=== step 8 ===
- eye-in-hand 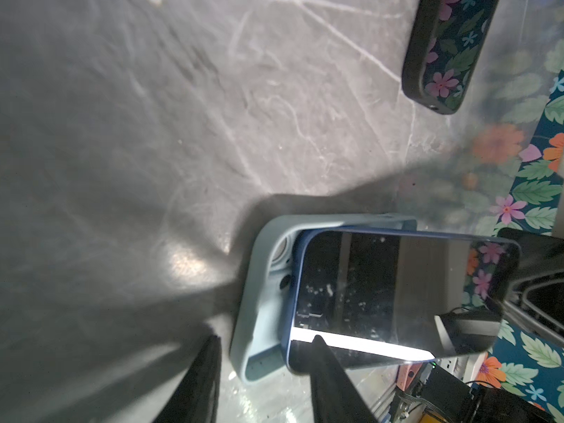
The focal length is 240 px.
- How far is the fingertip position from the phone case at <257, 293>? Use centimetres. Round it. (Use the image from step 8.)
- 2cm, roughly.
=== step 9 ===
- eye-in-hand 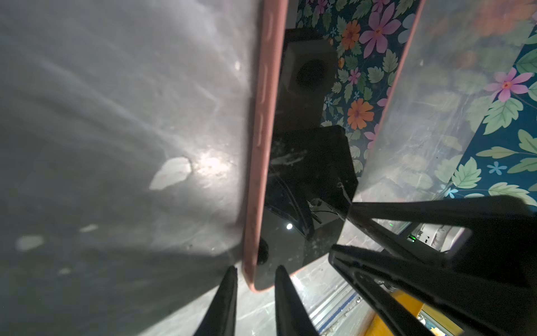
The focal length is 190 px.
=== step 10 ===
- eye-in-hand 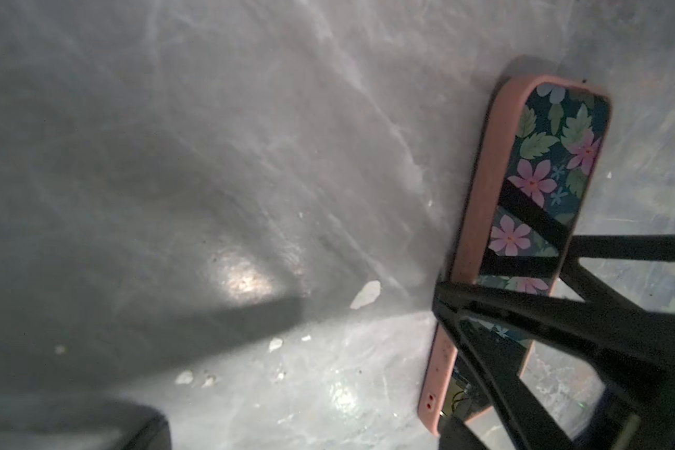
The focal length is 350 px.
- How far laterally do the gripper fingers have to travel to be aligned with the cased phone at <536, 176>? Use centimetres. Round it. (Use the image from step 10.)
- Close to 9cm to the right.
